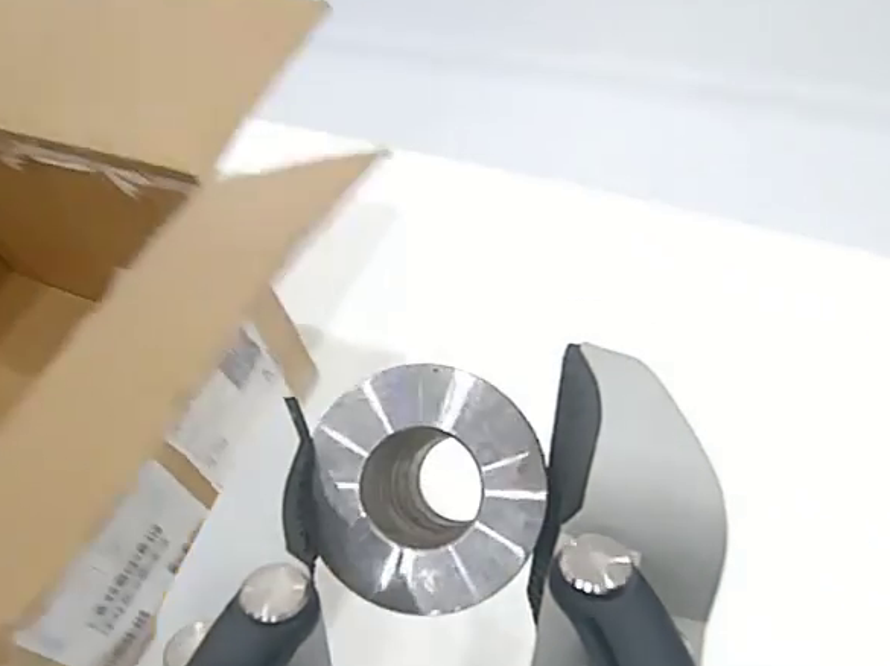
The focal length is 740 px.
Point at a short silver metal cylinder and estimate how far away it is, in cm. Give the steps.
Position in the image: (388, 542)
Edges: (424, 363), (436, 614)
Apparent span = √((436 - 424)² + (614 - 363)²) = 251 px
Physical span ≈ 3.8 cm
Depth = focal length · physical span / apparent span = 740 · 3.8 / 251 = 11.2 cm
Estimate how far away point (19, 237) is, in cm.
50.5
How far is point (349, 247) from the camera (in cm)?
52.5
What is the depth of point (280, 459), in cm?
11.1
